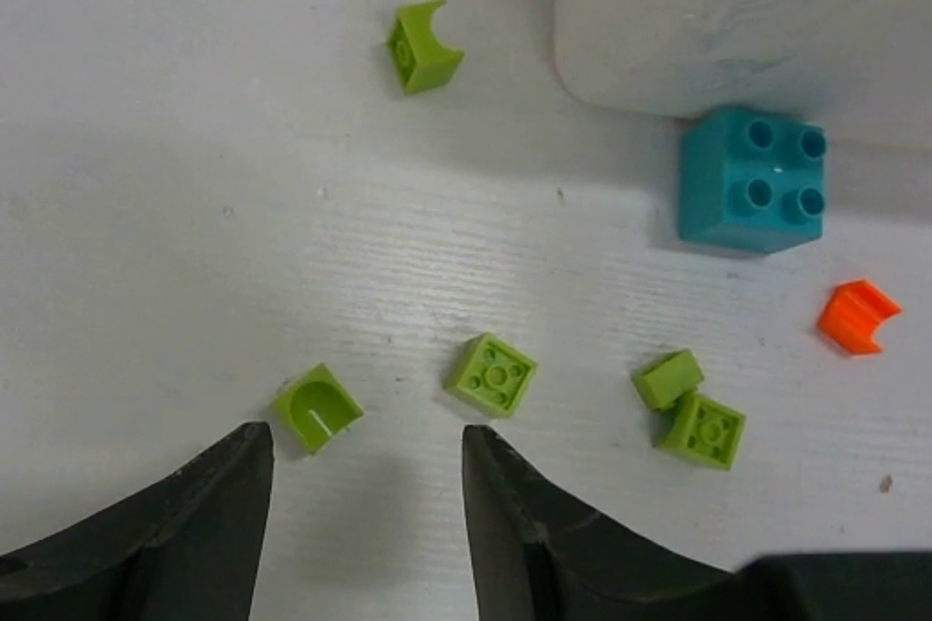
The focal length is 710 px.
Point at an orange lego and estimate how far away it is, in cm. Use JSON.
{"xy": [857, 308], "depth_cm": 20.7}
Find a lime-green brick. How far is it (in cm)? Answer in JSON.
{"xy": [493, 375], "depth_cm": 17.5}
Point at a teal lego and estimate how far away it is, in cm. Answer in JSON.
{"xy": [752, 198], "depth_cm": 18.6}
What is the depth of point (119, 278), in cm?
16.9
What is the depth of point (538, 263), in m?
0.191
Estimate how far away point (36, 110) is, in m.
0.168
